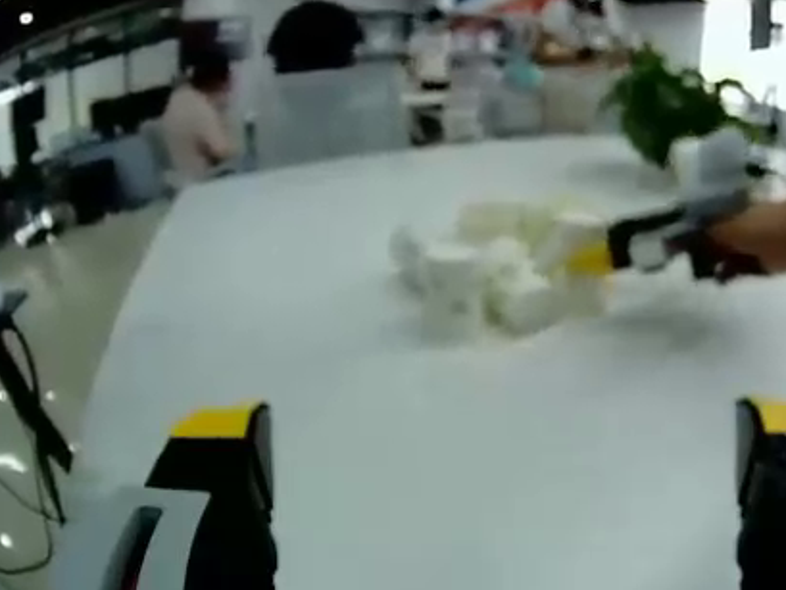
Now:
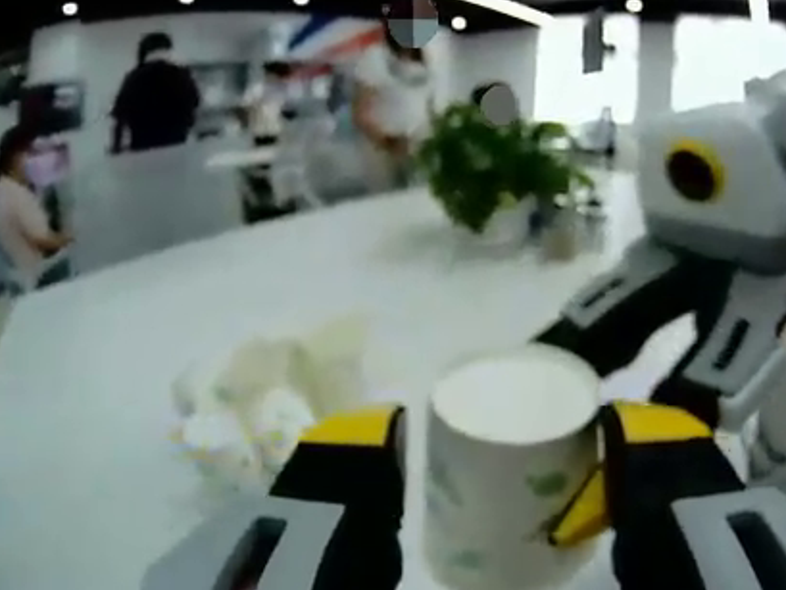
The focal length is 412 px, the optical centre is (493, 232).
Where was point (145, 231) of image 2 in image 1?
[333, 139]
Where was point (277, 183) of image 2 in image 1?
[448, 124]
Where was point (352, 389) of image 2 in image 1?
hidden
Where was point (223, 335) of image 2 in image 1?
[427, 217]
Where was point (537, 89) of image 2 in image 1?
[702, 65]
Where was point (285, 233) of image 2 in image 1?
[468, 155]
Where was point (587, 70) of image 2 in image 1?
[754, 47]
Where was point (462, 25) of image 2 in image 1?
out of view
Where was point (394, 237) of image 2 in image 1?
[580, 167]
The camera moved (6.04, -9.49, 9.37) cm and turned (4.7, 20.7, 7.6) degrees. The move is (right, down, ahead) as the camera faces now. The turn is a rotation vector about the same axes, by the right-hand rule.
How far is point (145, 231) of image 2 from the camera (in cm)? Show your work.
In image 1: (333, 139)
Lens distortion: too large to triangulate
Depth ≈ 77.4 cm
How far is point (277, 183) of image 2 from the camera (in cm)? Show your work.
In image 1: (448, 124)
Lens distortion: too large to triangulate
Depth ≈ 246.8 cm
